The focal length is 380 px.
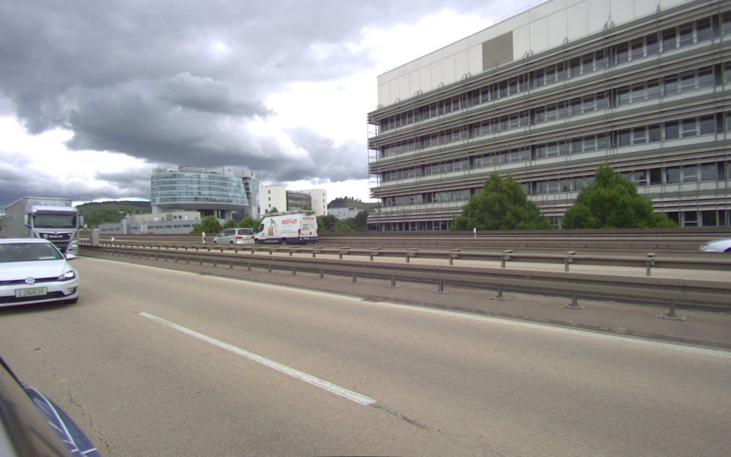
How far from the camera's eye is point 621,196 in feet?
80.4

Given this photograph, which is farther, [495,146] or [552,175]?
[495,146]

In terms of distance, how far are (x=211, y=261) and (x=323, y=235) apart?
1231 centimetres

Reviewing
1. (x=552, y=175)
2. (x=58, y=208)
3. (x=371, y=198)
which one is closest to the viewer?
(x=58, y=208)

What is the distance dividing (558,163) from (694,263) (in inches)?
1610

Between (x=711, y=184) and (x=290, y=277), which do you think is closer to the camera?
(x=290, y=277)

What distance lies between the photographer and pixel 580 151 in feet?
140

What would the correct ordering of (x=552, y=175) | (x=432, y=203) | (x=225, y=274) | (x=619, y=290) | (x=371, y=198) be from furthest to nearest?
(x=371, y=198) > (x=432, y=203) > (x=552, y=175) > (x=225, y=274) > (x=619, y=290)

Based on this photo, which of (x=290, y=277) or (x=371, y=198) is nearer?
(x=290, y=277)

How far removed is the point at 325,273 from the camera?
1143 centimetres

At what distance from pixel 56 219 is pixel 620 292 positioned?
108 feet

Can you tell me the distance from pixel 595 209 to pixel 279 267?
2250 cm

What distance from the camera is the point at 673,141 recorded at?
120 ft

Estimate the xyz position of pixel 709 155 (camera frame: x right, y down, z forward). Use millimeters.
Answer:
(31218, -6236, 33872)

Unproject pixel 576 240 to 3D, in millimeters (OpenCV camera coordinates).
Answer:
(10935, 669, 19175)

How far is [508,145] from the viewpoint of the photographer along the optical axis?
4762 centimetres

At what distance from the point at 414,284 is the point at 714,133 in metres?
41.0

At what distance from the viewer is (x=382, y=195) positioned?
64.2 m

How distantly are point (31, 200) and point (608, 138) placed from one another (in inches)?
2041

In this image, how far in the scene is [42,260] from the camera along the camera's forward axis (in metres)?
9.29

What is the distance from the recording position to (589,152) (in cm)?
4195

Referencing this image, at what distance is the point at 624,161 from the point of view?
38.6m

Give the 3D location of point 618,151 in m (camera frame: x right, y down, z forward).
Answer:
(27.20, -7.80, 39.98)
